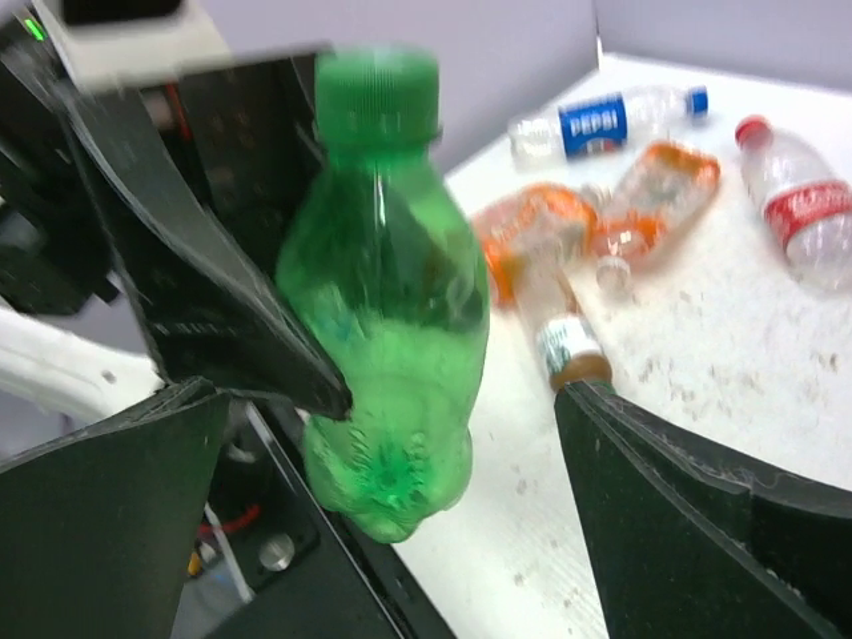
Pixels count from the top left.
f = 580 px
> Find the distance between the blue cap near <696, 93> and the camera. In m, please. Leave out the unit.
0.676
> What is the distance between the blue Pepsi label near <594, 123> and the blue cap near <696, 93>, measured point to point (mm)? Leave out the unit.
120
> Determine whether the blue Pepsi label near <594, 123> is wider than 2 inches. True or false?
true
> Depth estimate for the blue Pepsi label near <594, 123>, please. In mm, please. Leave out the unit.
698
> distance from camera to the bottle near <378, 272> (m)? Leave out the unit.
0.149
